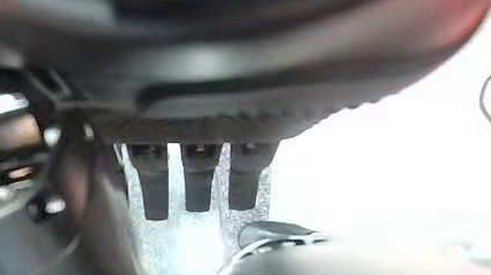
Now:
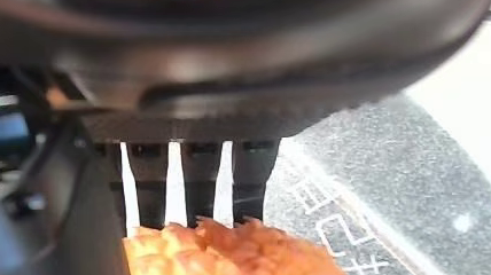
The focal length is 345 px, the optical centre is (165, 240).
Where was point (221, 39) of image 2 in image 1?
on the gripper
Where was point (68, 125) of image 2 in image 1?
on the gripper
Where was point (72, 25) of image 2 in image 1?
on the gripper
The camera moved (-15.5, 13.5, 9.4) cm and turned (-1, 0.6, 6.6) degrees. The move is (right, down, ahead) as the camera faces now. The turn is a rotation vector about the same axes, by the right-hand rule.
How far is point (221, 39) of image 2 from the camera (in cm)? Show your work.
Same point in image 1: it moves with the camera, so can't triangulate
Depth by eye ≈ 4.3 cm
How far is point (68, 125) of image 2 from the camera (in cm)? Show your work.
Same point in image 1: it moves with the camera, so can't triangulate
Depth by eye ≈ 5.2 cm
